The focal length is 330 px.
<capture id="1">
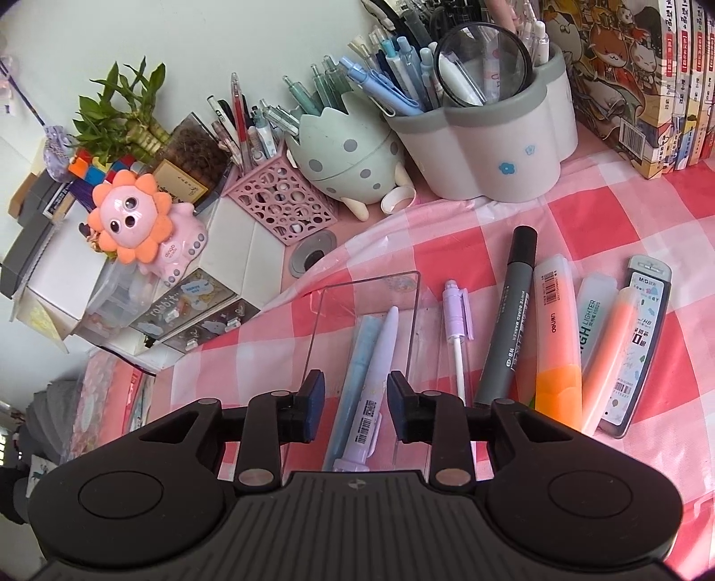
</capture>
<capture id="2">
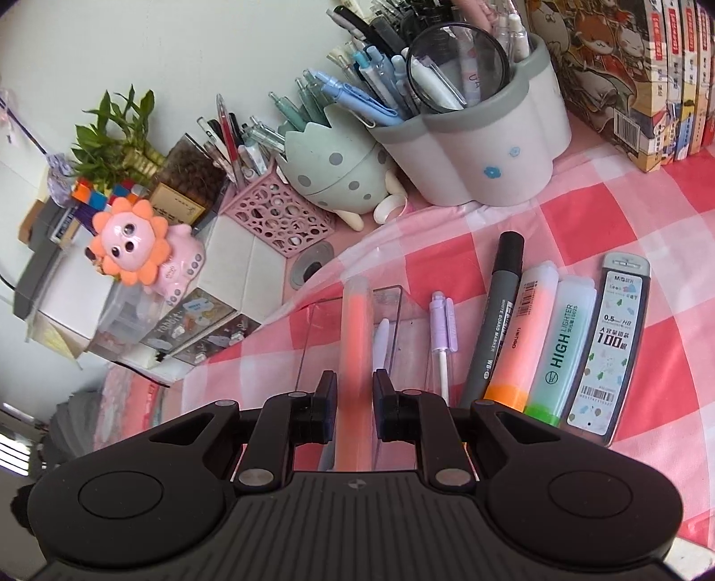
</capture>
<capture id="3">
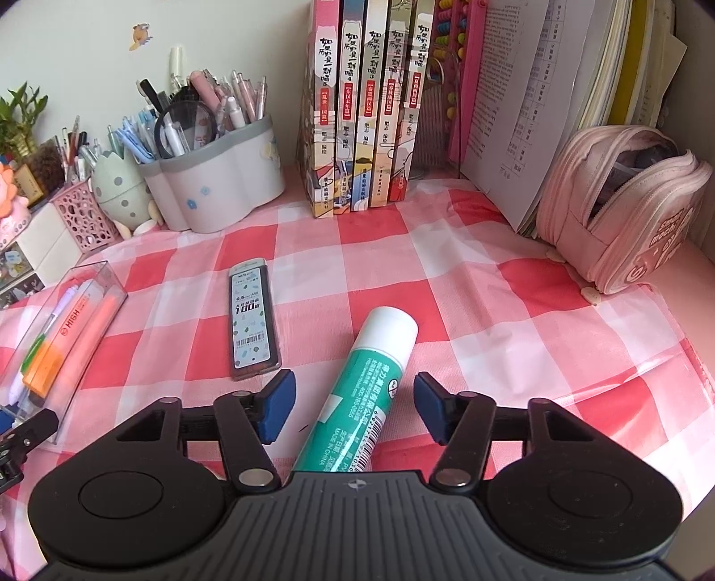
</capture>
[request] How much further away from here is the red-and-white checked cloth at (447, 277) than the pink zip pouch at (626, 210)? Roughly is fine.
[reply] About 82 mm
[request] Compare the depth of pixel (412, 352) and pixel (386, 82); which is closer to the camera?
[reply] Pixel (412, 352)
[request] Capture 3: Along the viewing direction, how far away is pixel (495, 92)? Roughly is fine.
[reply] About 243 mm
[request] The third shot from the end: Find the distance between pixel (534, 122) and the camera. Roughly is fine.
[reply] About 164 mm
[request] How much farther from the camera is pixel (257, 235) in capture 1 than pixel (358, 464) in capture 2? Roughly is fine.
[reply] 198 mm
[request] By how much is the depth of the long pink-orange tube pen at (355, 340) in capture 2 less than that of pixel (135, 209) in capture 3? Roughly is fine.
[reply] 170 mm
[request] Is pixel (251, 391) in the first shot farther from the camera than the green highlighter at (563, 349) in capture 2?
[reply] Yes
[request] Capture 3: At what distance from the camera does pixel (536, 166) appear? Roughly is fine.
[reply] About 214 mm
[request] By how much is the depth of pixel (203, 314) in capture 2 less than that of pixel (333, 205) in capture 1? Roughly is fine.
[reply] 48 mm
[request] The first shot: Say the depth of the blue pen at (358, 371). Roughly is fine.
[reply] About 213 mm
